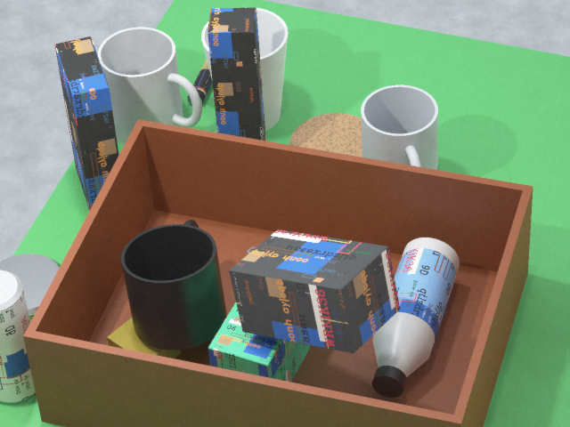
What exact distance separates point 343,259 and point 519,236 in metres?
0.192

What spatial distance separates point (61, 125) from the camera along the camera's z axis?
3.480 m

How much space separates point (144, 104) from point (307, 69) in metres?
0.218

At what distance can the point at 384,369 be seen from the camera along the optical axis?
1762mm

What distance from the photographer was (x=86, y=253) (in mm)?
1811

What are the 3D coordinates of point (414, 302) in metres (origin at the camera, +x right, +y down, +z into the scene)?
(0.122, 0.083, 1.802)

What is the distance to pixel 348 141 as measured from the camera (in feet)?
6.717

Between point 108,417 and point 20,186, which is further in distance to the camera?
point 20,186

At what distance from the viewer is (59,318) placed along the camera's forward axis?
1769 mm

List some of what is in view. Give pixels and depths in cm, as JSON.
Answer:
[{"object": "box", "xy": [236, 72], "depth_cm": 192.2}, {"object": "mug", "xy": [178, 301], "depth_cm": 176.7}]

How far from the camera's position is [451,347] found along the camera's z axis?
1833 mm

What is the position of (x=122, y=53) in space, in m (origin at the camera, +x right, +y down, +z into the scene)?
(-0.175, -0.172, 2.064)

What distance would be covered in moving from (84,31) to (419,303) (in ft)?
6.522

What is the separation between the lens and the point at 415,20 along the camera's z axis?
3.650m

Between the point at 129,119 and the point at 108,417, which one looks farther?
the point at 129,119

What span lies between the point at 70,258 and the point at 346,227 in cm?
29.8

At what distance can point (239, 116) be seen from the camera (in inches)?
77.28

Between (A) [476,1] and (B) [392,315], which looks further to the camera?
(A) [476,1]
